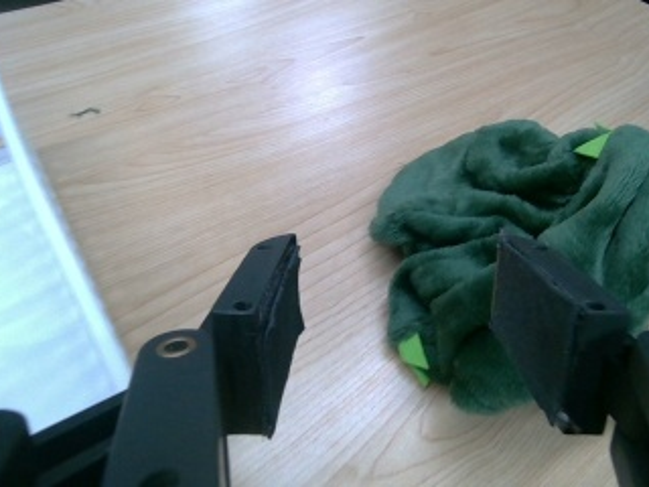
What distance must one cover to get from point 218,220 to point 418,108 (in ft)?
0.568

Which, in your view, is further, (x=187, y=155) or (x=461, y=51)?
(x=461, y=51)

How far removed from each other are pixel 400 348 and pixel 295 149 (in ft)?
0.518

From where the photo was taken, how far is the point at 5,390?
0.203 meters

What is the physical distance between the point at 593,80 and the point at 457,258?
0.892ft

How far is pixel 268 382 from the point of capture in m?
0.077

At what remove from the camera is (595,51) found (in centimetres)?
38.5

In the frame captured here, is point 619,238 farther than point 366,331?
No

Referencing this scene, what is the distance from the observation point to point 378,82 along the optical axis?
348mm

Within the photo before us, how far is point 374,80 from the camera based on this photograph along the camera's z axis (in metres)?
0.350

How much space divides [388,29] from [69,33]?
0.272m

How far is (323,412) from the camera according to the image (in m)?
0.198

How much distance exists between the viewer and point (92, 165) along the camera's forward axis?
0.289 metres

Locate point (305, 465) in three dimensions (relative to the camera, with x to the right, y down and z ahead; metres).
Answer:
(-0.008, 0.093, 0.185)

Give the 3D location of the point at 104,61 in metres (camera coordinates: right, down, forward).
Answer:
(-0.173, -0.143, 0.356)

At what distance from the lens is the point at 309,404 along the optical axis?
0.200 m

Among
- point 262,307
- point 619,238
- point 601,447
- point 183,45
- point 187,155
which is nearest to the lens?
point 262,307
